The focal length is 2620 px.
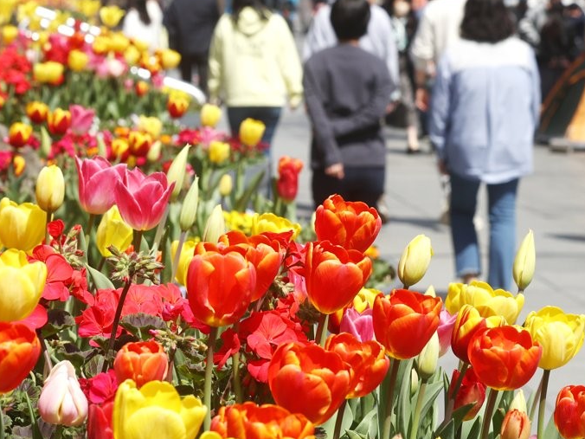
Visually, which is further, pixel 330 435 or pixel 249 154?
pixel 249 154

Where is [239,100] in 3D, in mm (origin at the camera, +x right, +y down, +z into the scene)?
(-335, -747, 16509)

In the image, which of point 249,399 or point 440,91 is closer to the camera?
point 249,399

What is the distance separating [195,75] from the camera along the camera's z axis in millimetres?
39365

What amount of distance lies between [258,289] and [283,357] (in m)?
0.55

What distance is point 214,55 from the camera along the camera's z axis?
17.0 m

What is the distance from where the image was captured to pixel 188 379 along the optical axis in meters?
4.29

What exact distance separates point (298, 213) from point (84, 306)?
13955mm

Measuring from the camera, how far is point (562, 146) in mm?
27889

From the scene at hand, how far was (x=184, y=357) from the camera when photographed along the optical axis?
4.44m

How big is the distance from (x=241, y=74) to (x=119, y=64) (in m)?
1.47

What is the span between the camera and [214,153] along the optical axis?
33.2ft

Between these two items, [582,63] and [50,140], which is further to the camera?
[582,63]

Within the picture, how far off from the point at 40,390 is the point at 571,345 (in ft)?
3.04

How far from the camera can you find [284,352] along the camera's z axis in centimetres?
317

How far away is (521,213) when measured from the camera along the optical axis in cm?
1982

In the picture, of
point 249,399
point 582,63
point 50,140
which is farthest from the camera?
point 582,63

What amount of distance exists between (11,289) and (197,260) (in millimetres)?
254

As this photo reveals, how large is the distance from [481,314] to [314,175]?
9.31 metres

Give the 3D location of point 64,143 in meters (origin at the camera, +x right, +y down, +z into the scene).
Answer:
(-0.84, -0.28, 9.72)

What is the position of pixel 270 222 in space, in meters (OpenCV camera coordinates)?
(-0.04, 0.00, 4.83)

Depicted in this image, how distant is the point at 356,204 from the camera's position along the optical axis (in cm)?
421

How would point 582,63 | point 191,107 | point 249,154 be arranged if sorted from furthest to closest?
point 582,63, point 191,107, point 249,154
